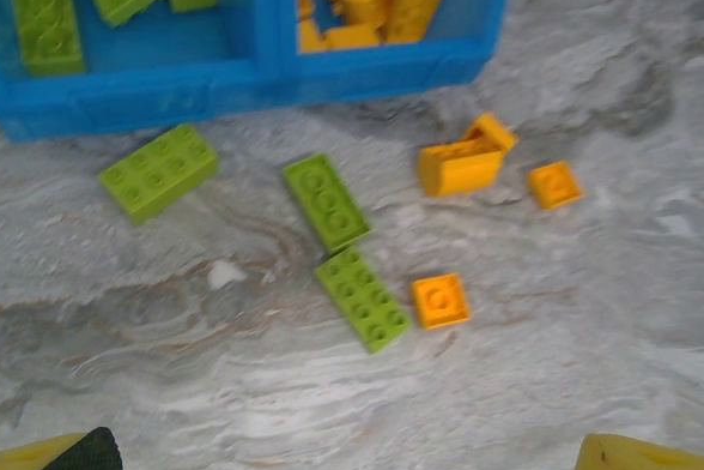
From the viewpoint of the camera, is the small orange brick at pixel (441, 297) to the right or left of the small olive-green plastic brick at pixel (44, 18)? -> right
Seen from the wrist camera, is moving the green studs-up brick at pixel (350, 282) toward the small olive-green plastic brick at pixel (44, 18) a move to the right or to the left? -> left
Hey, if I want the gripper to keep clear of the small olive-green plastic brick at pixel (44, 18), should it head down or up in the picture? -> down
